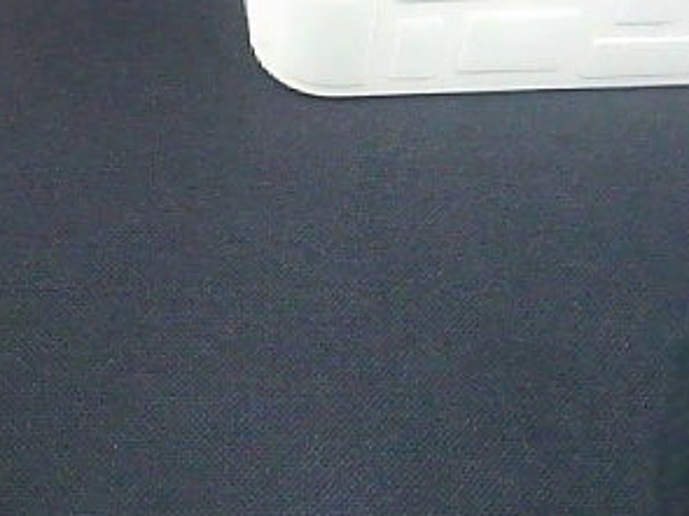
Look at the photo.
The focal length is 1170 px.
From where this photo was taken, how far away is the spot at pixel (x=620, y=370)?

0.398 m.

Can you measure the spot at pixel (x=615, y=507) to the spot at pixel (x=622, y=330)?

0.062 m.

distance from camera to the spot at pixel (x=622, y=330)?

0.406 m.

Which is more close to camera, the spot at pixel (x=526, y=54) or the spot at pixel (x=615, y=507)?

The spot at pixel (x=615, y=507).

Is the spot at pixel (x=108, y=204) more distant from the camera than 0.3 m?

Yes.

